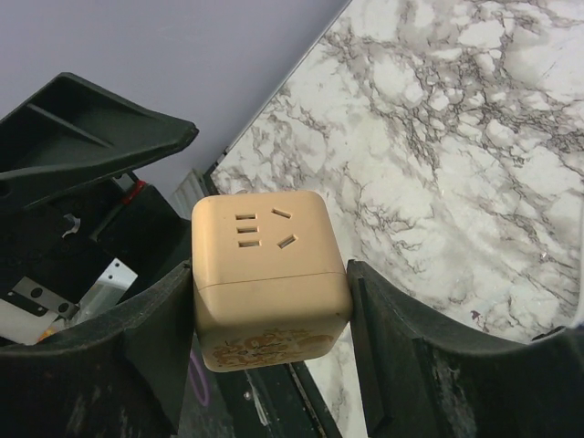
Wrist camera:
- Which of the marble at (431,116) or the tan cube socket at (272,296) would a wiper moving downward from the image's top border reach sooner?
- The marble
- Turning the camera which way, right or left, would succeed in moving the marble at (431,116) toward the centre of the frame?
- Right
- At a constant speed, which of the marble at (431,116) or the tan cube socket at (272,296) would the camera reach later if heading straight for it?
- The marble
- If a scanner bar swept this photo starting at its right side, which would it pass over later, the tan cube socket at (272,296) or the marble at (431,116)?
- The tan cube socket
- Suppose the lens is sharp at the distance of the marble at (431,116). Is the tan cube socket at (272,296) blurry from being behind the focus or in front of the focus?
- In front of the focus
